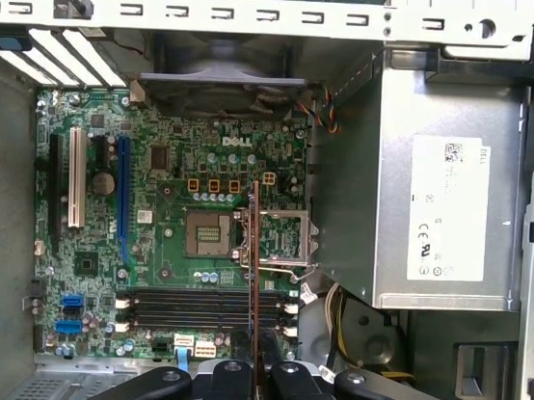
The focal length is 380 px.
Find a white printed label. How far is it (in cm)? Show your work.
Position in the image: (446, 209)
Edge pixels: (445, 280), (451, 137)
Span in the image = √((451 − 445)² + (280 − 137)²) = 143 px
Real span ≈ 7.8 cm
Distance = focal length × real span ÷ span in the image = 380 × 7.8 ÷ 143 = 20.7 cm
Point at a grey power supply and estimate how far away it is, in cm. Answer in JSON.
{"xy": [360, 198], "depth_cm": 22.9}
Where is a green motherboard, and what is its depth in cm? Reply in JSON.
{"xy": [168, 227], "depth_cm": 34.8}
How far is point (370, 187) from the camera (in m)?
0.216
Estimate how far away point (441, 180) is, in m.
0.205
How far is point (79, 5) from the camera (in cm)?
18.3
